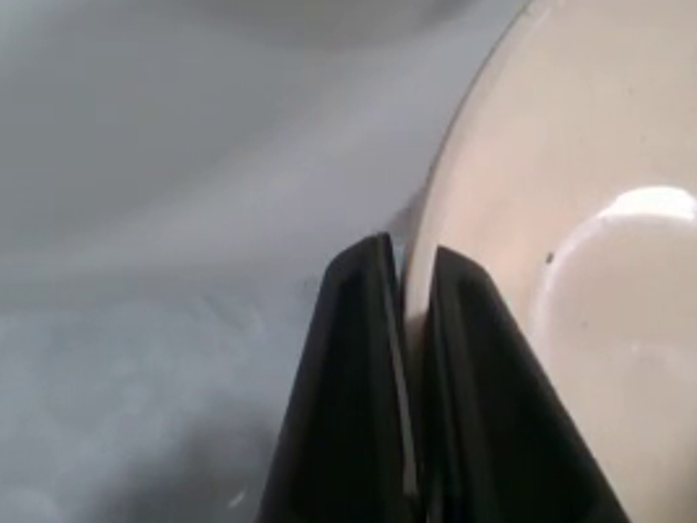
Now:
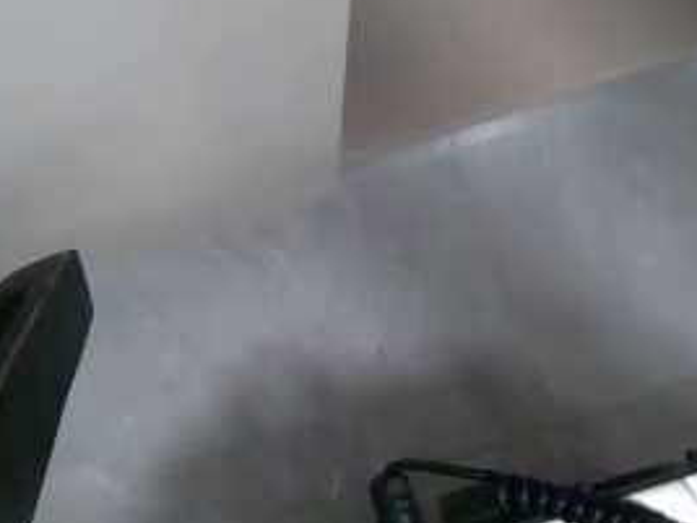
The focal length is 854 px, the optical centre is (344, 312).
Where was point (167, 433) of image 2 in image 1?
[119, 468]
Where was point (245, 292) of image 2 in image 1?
[217, 346]
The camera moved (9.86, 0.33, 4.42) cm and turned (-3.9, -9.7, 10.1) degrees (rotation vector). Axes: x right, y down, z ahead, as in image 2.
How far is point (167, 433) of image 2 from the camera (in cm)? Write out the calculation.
Match in image 1: (119, 468)
Lens distortion: small
Without the rotation = (119, 468) rotated by (3.9, 9.7, -10.1) degrees = (294, 428)
Parallax in x = 294 − 167 = 127 px
Pixels from centre = 294 − 344 = -50 px
Depth = (focal length × move right − pixels from centre × move ahead) ÷ parallax = (854 × 9.86 − (-50) × 4.42) ÷ 127 = (8420.44 − (-221)) ÷ 127 = 8641.44 ÷ 127 = 68.0 cm
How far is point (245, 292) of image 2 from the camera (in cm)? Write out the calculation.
Match in image 1: (217, 346)
Lens distortion: small
Without the rotation = (217, 346) rotated by (3.9, 9.7, -10.1) degrees = (365, 297)
Parallax in x = 365 − 245 = 120 px
Pixels from centre = 365 − 344 = 21 px
Depth = (focal length × move right − pixels from centre × move ahead) ÷ parallax = (854 × 9.86 − 21 × 4.42) ÷ 120 = (8420.44 − 92.82) ÷ 120 = 8327.62 ÷ 120 = 69.4 cm
